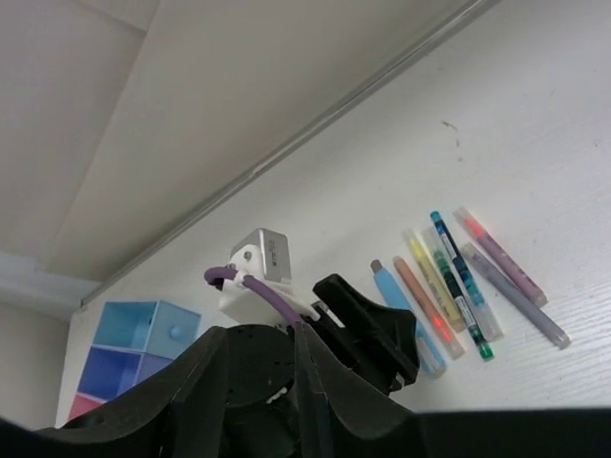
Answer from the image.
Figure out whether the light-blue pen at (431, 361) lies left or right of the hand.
right
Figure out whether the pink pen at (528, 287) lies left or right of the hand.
right
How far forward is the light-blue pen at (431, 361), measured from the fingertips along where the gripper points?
about 4.5 inches
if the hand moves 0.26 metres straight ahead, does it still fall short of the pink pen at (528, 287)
no
